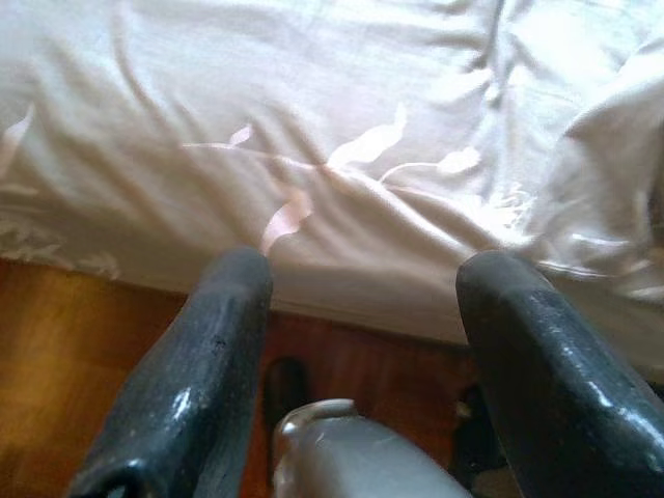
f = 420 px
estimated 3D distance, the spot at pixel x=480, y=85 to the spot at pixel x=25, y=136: 306 mm.
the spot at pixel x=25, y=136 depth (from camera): 263 mm.
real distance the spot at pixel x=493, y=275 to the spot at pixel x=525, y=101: 264 mm.
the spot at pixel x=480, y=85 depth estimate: 299 mm.
